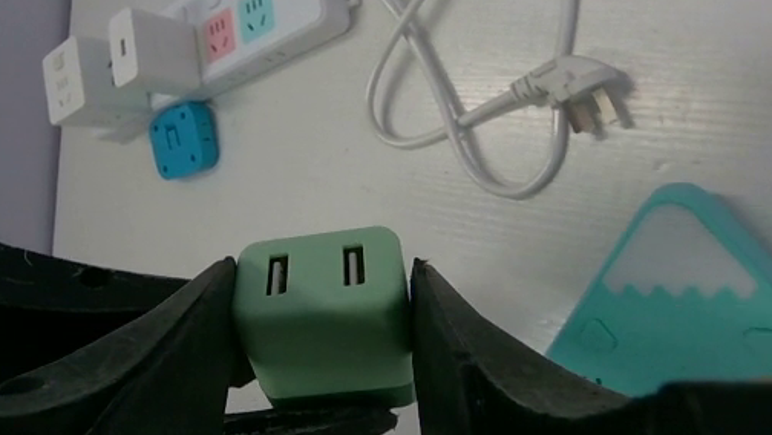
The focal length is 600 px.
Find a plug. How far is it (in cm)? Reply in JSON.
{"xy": [153, 46], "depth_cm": 43.4}
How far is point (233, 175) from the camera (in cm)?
48.4
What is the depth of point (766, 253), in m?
0.262
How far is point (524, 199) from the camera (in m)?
0.332
